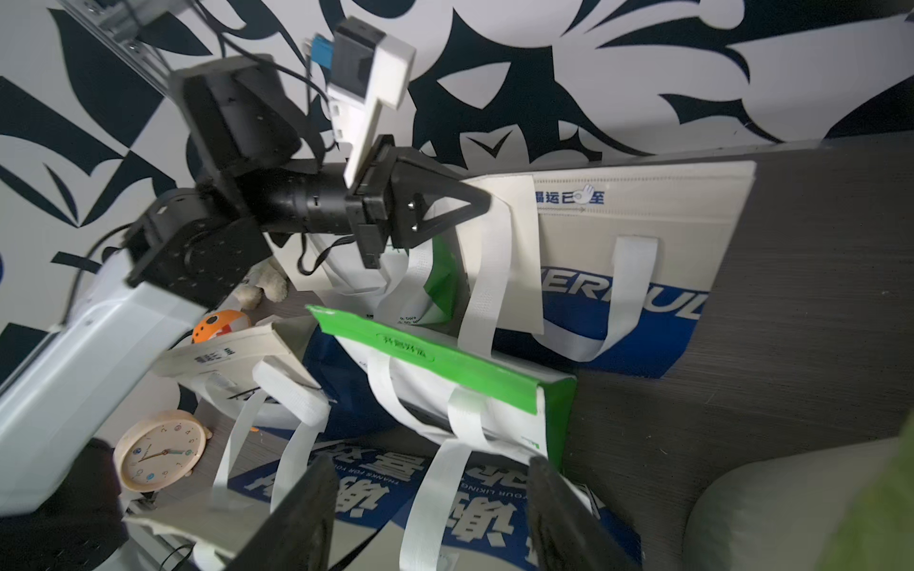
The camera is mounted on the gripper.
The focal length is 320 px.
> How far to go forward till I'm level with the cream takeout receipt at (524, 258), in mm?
186 mm
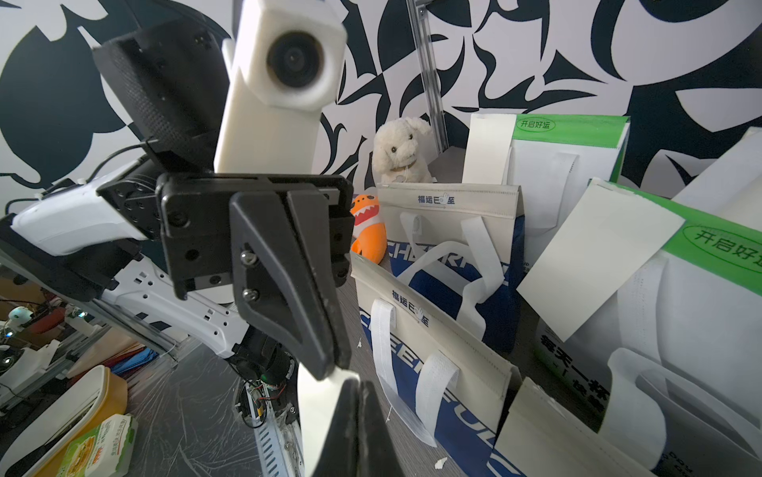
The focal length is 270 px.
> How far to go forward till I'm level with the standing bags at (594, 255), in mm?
152 mm
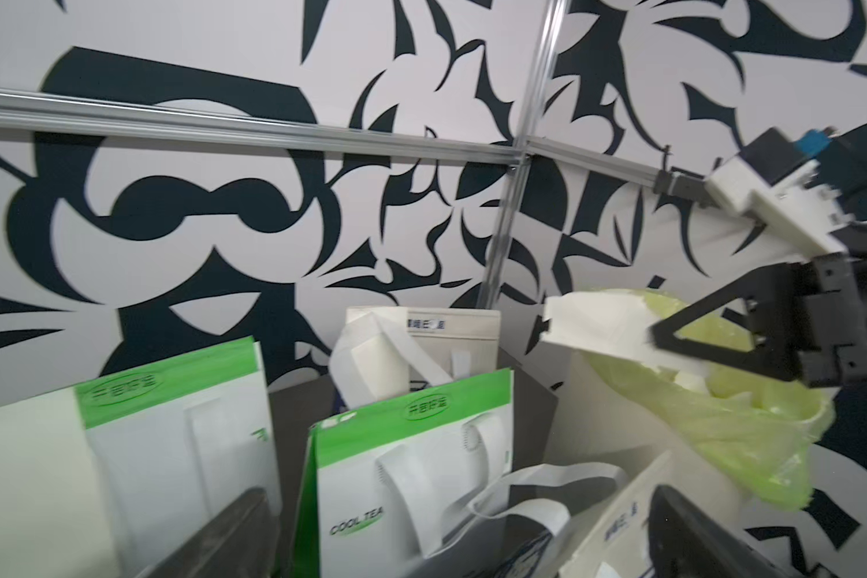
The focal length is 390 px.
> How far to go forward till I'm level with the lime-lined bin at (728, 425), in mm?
203 mm
